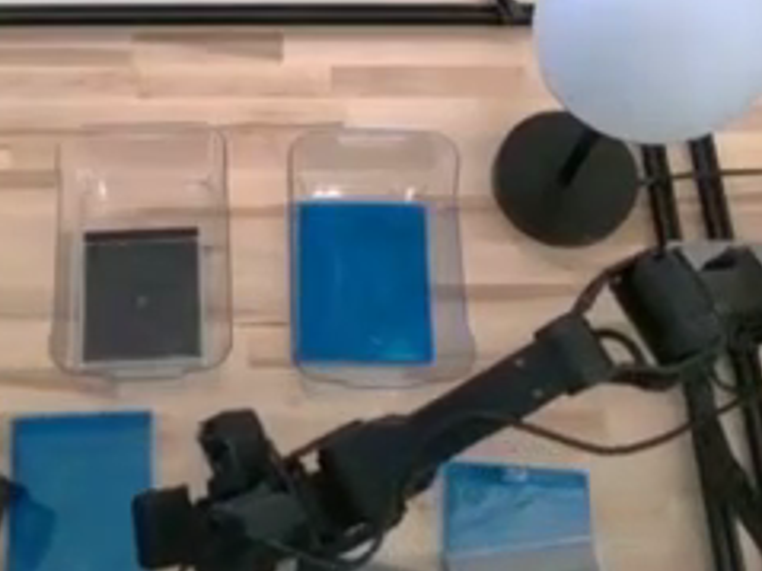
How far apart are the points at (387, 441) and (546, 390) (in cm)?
12.2
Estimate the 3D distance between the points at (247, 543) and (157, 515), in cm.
11.7
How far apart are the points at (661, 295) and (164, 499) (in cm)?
41.3
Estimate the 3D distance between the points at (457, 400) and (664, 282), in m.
0.163
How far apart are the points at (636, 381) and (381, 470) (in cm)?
18.7
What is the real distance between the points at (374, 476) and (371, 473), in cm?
0.3
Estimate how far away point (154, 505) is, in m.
0.813
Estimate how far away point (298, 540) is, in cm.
75.5
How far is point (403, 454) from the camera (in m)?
0.727
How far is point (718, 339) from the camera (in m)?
0.683
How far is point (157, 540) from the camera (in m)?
0.806
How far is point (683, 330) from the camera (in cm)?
68.3
